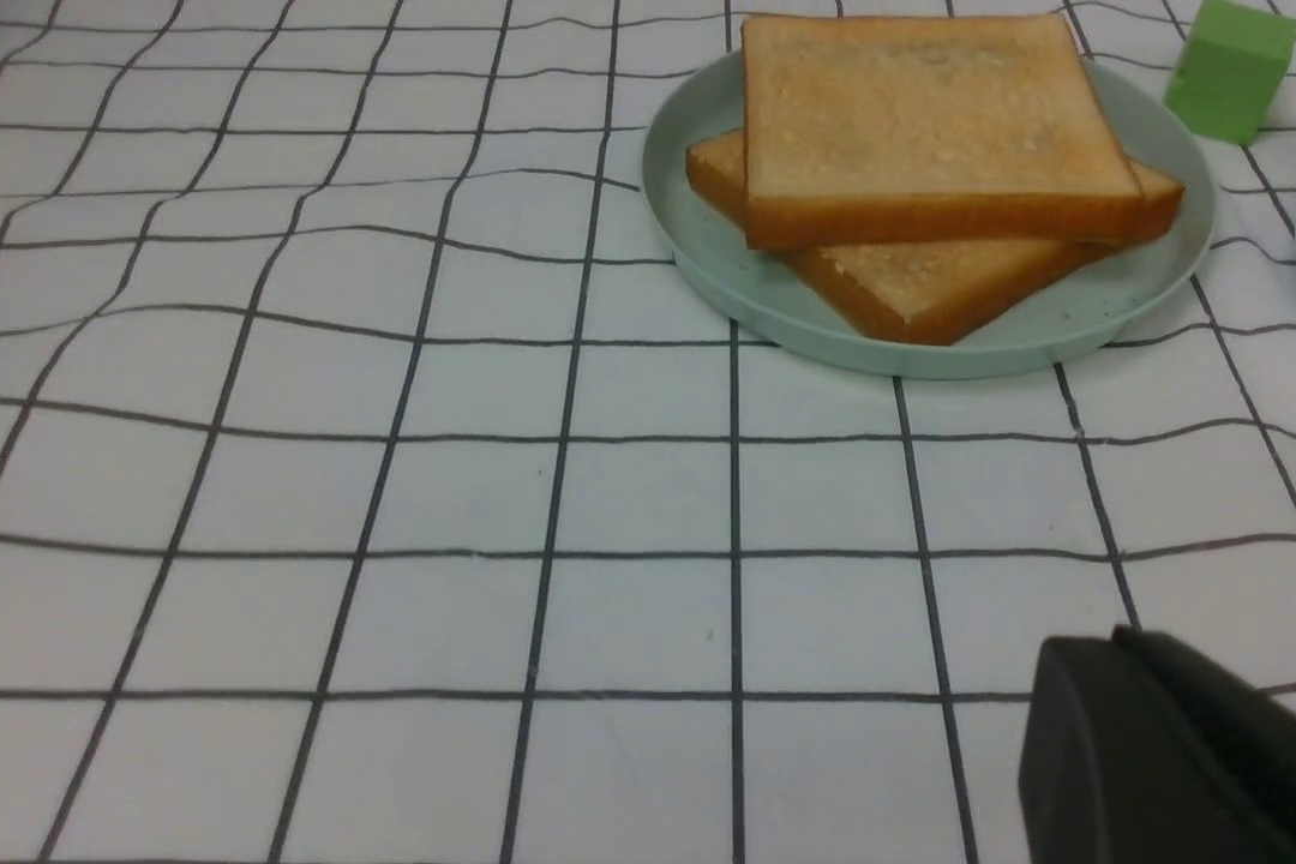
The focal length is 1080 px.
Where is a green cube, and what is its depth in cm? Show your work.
Location: (1234, 64)
Edge pixels: (1183, 51), (1277, 90)
Apparent size = sqrt((1277 - 1183)^2 + (90 - 51)^2) = 102 px
Actual size ≈ 3.5 cm
Depth = focal length * actual size / apparent size = 1080 * 3.5 / 102 = 37.1 cm
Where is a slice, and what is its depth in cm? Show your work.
Location: (929, 133)
Edge pixels: (745, 134), (1110, 129)
Apparent size = sqrt((1110 - 745)^2 + (134 - 129)^2) = 365 px
Actual size ≈ 11.4 cm
Depth = focal length * actual size / apparent size = 1080 * 11.4 / 365 = 33.7 cm
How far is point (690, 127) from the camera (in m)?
0.39
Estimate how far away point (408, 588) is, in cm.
27.0
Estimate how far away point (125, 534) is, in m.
0.28
